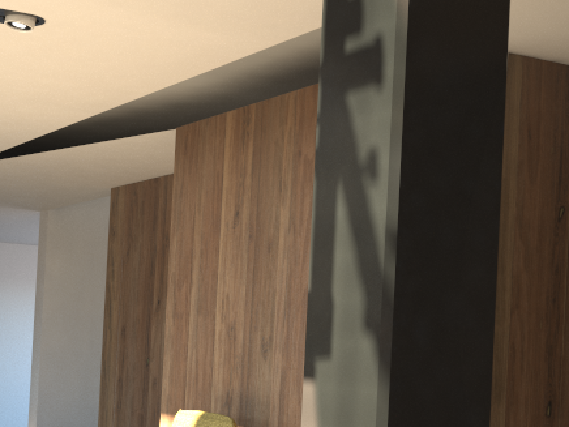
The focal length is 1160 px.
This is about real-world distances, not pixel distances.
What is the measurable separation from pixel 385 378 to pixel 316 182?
0.30m

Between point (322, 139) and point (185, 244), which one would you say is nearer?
point (322, 139)

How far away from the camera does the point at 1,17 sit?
4.61 m

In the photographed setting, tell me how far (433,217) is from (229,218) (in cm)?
473

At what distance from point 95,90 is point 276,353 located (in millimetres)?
1614

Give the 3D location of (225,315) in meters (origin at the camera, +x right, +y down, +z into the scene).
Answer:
(-0.31, 0.54, 6.11)

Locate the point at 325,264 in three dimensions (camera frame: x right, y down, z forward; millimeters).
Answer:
(53, 67, 1537)

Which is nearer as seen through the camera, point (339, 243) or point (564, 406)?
point (339, 243)

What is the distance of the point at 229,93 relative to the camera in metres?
7.33

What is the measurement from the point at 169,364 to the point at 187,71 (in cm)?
192

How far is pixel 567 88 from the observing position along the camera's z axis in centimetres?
514

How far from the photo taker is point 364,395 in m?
1.43

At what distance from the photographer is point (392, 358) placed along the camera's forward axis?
1418 mm

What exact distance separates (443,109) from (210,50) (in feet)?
12.0

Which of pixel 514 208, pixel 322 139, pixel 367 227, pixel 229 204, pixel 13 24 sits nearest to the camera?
pixel 367 227

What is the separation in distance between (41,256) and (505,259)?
23.7 feet

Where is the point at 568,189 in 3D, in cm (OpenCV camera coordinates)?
(118, -9, 511)

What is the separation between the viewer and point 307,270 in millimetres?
5500

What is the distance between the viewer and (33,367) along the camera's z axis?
11223mm

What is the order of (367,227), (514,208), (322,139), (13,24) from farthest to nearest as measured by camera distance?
1. (514,208)
2. (13,24)
3. (322,139)
4. (367,227)

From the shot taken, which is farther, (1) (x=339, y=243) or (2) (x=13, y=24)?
(2) (x=13, y=24)

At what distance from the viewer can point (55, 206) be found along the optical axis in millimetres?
10994

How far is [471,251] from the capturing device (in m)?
1.50
